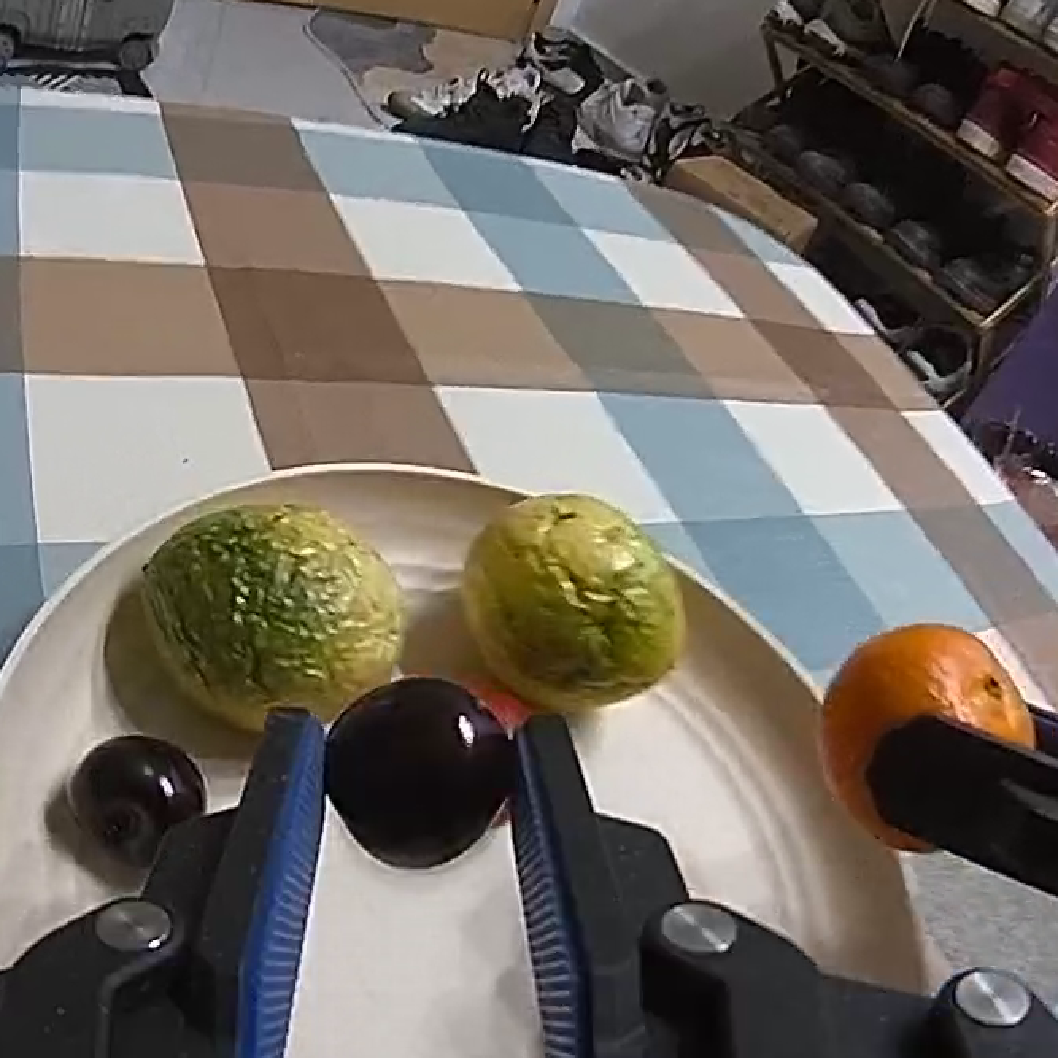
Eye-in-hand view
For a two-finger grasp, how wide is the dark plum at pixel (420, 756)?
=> 2.4 centimetres or so.
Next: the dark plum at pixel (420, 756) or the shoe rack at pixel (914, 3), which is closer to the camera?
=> Looks like the dark plum.
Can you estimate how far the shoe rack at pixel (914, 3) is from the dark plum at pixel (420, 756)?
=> Somewhere around 200.2 centimetres.
